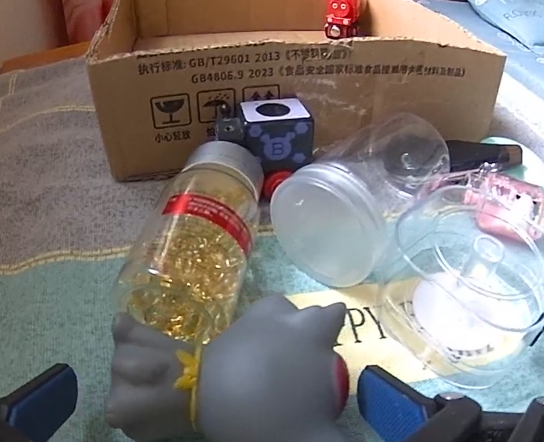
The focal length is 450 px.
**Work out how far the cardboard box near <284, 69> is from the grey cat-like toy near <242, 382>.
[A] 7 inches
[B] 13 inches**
[A]

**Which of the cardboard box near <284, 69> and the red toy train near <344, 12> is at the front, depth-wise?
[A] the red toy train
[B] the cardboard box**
[B]

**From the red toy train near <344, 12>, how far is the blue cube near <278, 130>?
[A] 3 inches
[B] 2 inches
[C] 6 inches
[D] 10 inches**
[D]

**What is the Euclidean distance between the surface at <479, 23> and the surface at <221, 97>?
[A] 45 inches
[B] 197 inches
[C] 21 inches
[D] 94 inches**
[A]

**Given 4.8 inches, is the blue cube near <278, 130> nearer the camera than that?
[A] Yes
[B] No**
[B]

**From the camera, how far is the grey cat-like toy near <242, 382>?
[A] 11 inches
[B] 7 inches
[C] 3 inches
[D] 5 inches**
[D]

